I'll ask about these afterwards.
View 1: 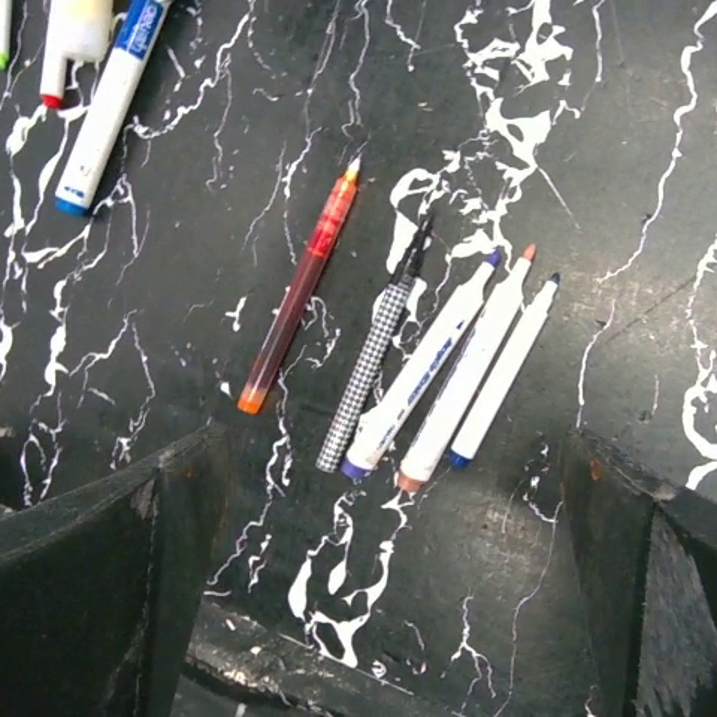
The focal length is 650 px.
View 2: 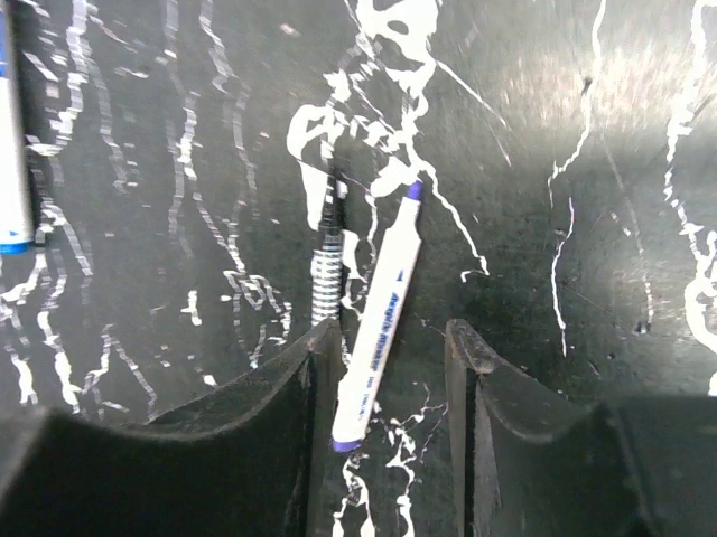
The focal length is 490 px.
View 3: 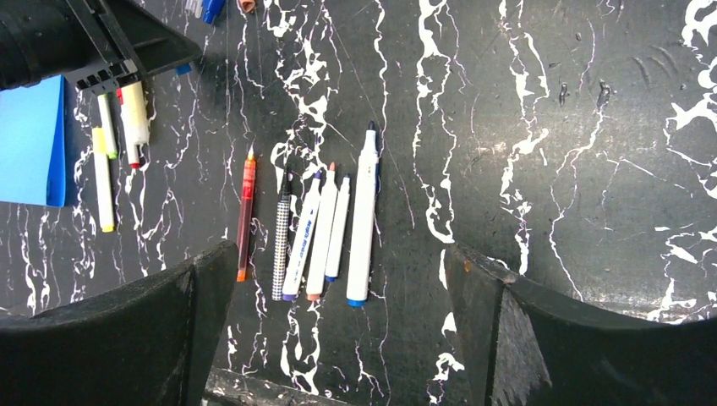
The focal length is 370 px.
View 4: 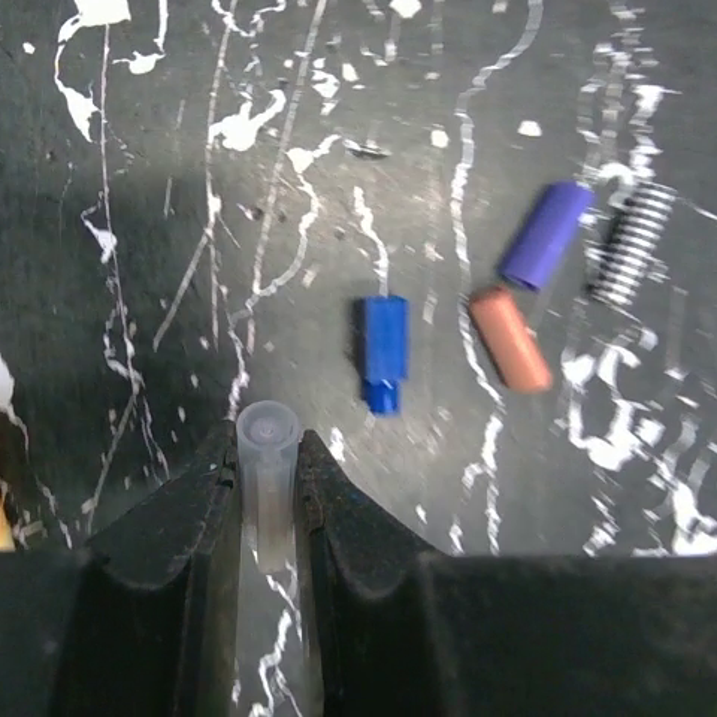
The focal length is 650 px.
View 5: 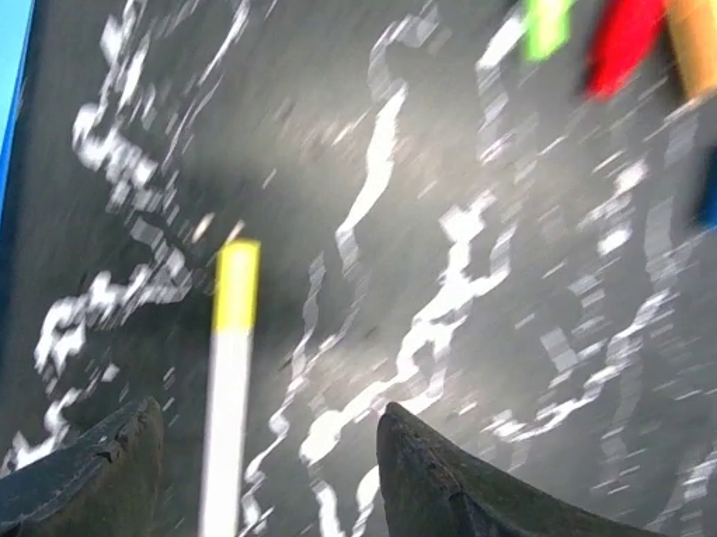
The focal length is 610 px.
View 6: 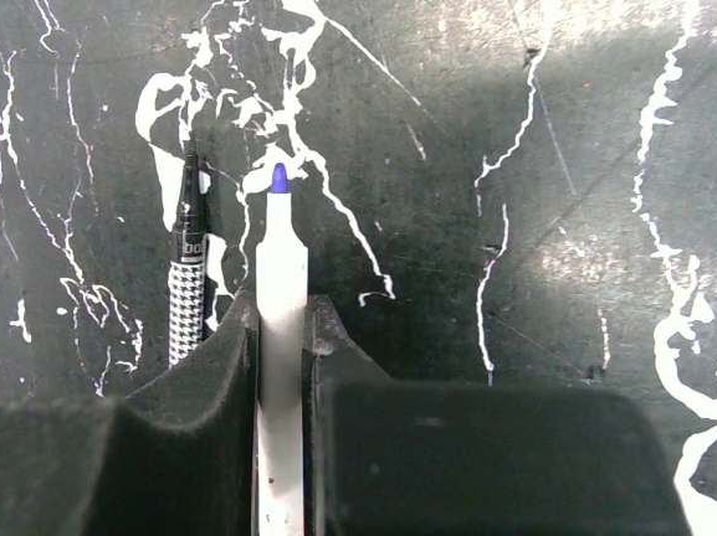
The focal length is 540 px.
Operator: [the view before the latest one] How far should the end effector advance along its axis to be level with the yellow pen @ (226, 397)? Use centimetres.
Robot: 4.6
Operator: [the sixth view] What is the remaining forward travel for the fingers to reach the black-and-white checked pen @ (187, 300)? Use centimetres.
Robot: 0.8
